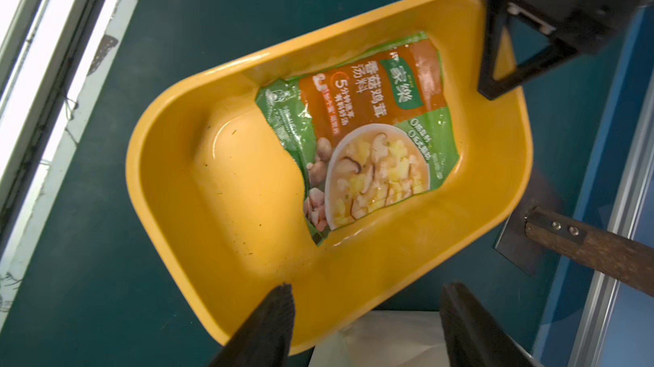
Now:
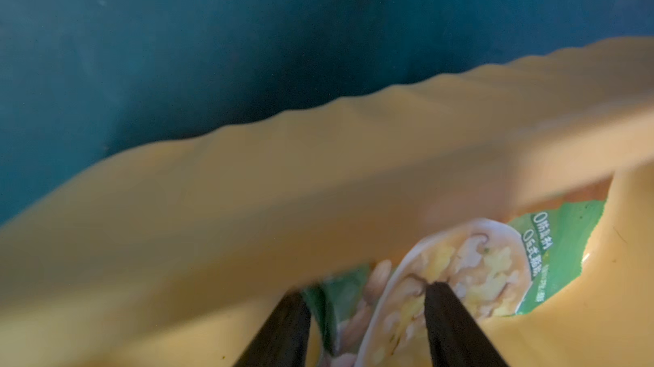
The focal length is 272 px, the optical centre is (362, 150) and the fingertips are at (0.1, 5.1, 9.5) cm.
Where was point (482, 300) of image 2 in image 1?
[400, 178]
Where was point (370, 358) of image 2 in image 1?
[334, 203]
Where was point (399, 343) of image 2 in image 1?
[354, 204]
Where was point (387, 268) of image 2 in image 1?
[328, 144]
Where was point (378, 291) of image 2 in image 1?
[326, 156]
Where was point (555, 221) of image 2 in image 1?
[425, 124]
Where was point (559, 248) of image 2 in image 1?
[436, 141]
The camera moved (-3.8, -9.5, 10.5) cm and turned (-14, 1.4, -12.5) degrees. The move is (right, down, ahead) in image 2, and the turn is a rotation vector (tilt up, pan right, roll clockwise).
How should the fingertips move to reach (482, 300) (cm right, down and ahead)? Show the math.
In image 1: (400, 178)
Lens distortion: small
With the camera's turn undone = (400, 178) rotated by (14, -1.4, 12.5) degrees = (394, 119)
Disparity in y = 119 − 300 = -181 px
Pixels from centre = 119 − 150 = -31 px
Depth = (focal length × move down − pixels from centre × move ahead) ÷ disparity = (272 × (-9.5) − (-31) × 10.5) ÷ (-181) = (-2584 − (-325.5)) ÷ (-181) = -2258.5 ÷ (-181) = 12.5 cm
Right of the camera ≈ 5.5 cm
Down from the camera ≈ 6.5 cm
From the fingertips = (right, down, depth) − fingertips = (5.5, 6.5, 12.5) − (0.1, 5.1, 9.5) = (5.4, 1.4, 3.0) cm
Would the fingertips close on that exact spot? no
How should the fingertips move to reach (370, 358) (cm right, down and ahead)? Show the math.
In image 1: (334, 203)
Lens distortion: small
With the camera's turn undone = (334, 203) rotated by (14, -1.4, 12.5) degrees = (324, 129)
Disparity in y = 129 − 358 = -229 px
Pixels from centre = 129 − 150 = -21 px
Depth = (focal length × move down − pixels from centre × move ahead) ÷ disparity = (272 × (-9.5) − (-21) × 10.5) ÷ (-229) = (-2584 − (-220.5)) ÷ (-229) = -2363.5 ÷ (-229) = 10.3 cm
Right of the camera ≈ 0.3 cm
Down from the camera ≈ 7.4 cm
From the fingertips = (right, down, depth) − fingertips = (0.3, 7.4, 10.3) − (0.1, 5.1, 9.5) = (0.2, 2.3, 0.8) cm
Would the fingertips close on that exact spot? no
